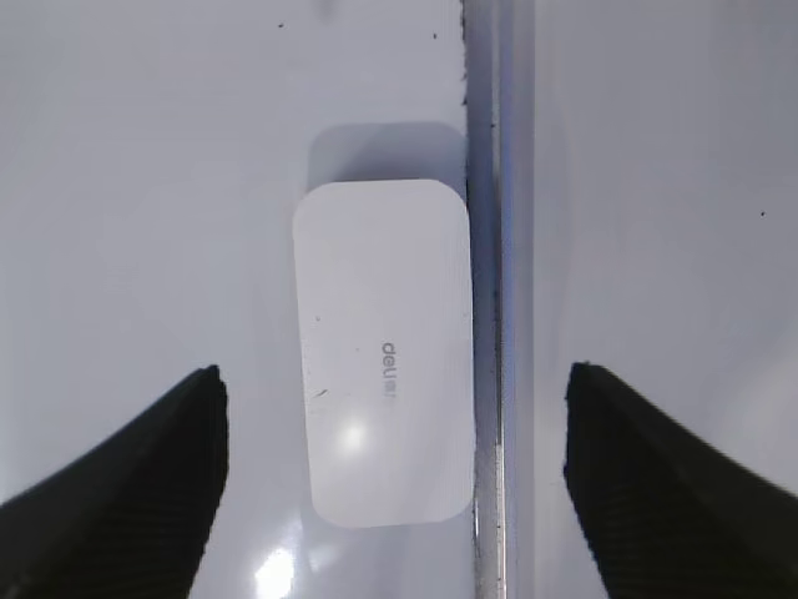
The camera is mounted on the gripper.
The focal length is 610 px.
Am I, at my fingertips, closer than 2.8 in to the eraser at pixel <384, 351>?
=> No.
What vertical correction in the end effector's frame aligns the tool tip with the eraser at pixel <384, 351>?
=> Down 2.1 in.
